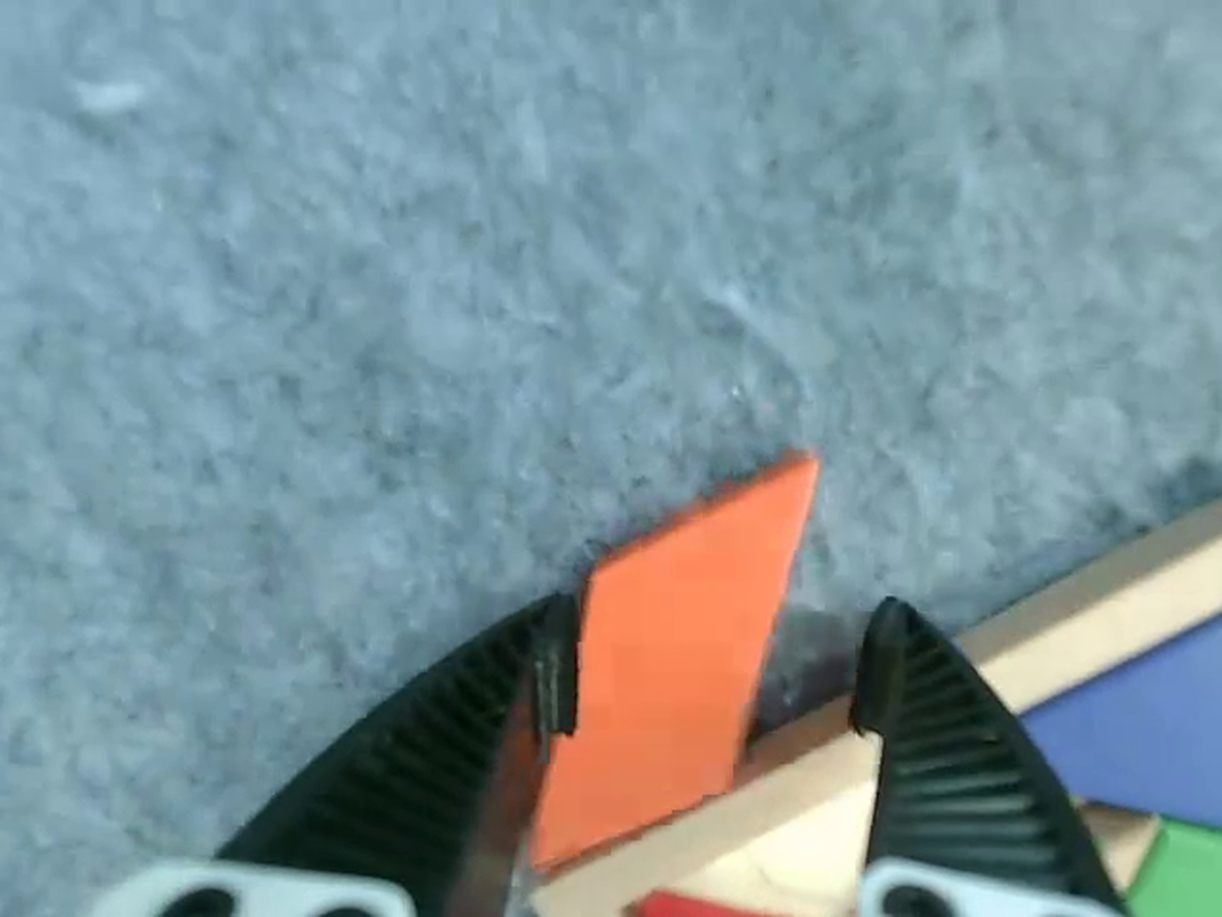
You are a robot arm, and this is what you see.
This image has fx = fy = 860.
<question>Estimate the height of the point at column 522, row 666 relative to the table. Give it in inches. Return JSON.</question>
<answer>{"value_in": 0.7}</answer>
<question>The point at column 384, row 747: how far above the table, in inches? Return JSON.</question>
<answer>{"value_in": 1.3}</answer>
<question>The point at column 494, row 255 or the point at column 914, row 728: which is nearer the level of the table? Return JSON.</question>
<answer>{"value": "point at column 494, row 255"}</answer>
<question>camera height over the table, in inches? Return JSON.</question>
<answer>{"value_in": 4.5}</answer>
